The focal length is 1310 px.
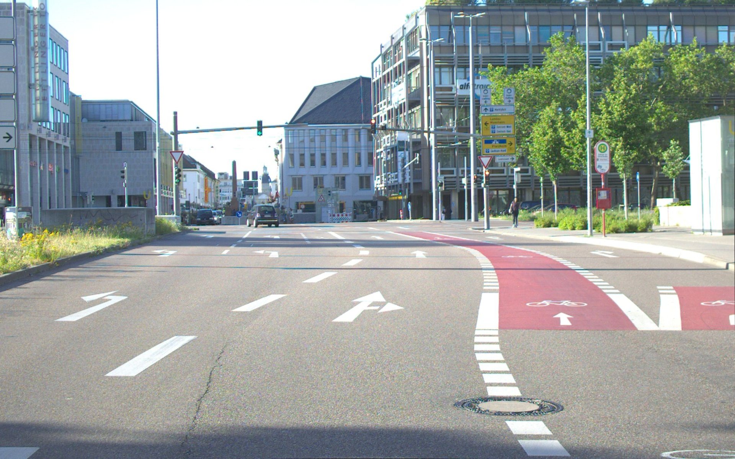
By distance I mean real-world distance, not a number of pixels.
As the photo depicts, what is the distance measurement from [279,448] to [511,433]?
1602 millimetres

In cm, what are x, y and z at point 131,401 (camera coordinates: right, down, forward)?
(-171, 129, 962)

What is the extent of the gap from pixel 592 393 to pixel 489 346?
9.36 feet

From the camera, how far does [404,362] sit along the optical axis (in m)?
12.0

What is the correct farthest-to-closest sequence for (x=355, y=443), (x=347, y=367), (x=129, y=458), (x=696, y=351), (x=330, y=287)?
(x=330, y=287), (x=696, y=351), (x=347, y=367), (x=355, y=443), (x=129, y=458)

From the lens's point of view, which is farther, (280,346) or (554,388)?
(280,346)

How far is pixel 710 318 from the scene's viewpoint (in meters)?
15.6

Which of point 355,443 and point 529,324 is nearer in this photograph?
point 355,443

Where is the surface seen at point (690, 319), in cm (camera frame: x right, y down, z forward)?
(386, 111, 1559)

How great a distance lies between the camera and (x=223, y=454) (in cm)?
776

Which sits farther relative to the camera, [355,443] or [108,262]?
[108,262]

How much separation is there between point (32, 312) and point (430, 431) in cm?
918

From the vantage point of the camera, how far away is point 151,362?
11.8 meters

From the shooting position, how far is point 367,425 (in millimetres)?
8765

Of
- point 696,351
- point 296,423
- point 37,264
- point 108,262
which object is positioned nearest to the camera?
point 296,423

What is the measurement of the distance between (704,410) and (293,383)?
3221mm

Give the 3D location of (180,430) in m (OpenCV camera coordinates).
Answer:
(-1.19, 1.32, 8.47)

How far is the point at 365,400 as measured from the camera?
9883 millimetres

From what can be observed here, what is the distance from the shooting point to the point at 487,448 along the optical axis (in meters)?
7.99

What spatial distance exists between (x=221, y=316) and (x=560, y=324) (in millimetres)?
4093

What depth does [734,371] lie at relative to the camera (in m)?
11.3

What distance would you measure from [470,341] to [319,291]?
22.9 feet

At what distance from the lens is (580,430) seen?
873cm
